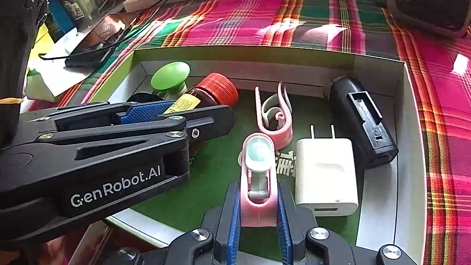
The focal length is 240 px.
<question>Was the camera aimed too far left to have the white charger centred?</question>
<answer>yes</answer>
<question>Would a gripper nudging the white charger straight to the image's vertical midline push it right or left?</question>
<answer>left</answer>
